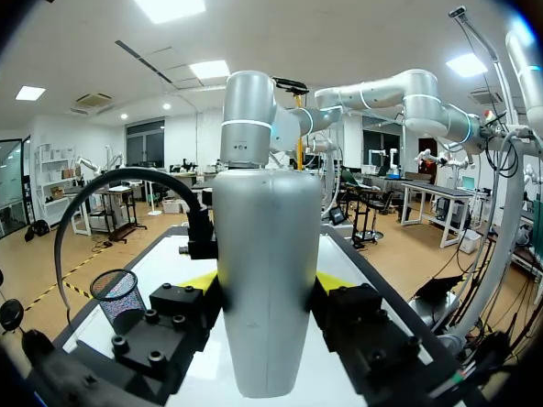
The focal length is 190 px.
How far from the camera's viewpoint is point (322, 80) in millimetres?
3127

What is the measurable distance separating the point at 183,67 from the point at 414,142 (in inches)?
257.24

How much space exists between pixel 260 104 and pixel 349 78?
143.26 inches

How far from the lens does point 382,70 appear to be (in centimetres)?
224.4

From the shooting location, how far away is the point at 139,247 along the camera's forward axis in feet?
6.678

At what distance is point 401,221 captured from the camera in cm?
304.8

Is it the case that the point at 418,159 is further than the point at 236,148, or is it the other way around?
the point at 418,159

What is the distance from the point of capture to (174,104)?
3.939m

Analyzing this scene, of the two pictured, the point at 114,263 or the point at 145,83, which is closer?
the point at 114,263

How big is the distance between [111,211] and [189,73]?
101.69 inches

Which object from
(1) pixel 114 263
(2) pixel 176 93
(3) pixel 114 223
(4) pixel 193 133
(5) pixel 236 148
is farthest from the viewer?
(4) pixel 193 133

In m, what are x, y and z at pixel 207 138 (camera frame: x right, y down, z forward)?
(-1.741, -1.776, 4.912)

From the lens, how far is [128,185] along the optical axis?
2.360 meters

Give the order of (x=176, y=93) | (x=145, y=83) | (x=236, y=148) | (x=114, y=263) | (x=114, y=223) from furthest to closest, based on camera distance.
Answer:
(x=176, y=93) > (x=145, y=83) > (x=114, y=223) > (x=114, y=263) > (x=236, y=148)

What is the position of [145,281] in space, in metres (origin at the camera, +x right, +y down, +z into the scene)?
(-0.294, 0.184, 0.356)

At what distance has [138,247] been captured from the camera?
2.053 metres

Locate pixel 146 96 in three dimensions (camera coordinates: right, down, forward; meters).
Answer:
(-2.737, -2.354, 3.120)

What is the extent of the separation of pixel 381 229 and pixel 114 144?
7.399 meters

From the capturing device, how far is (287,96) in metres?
4.025

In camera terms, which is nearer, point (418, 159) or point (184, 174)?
point (418, 159)

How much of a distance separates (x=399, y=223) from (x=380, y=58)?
9.328 feet

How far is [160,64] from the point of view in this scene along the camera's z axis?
202.7 cm

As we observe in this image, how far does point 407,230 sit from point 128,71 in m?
5.264
